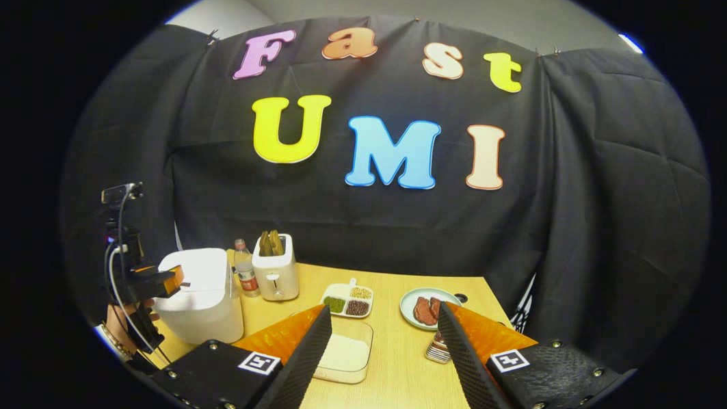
> Which one is deeper in the image, the bottle at <244, 267> or the pale wood worktop at <396, 376>?
bottle
> From this vantage point, how far off is point <527, 267>? Report lengths in centimeters. Digits only.
73.5
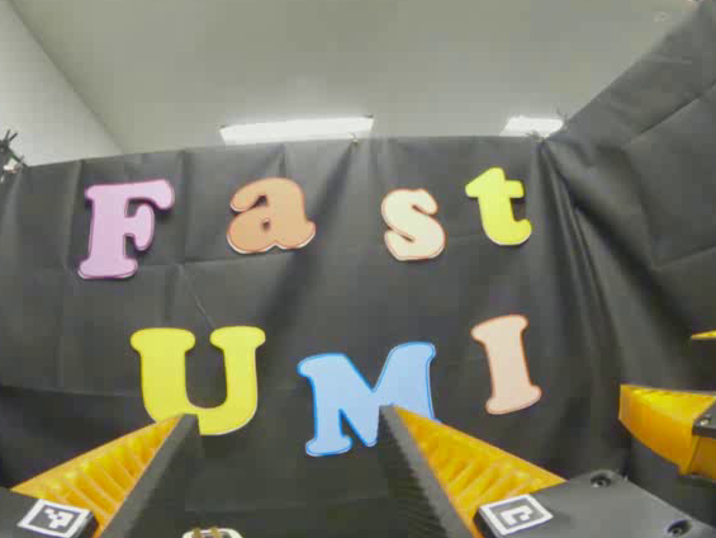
> Which one is deeper in the image, point <543, 39> or point <77, 211>?
point <543, 39>
> From this vantage point, how far off is point <466, 336>? Report lengths in centimeters. Digits only.
110.3
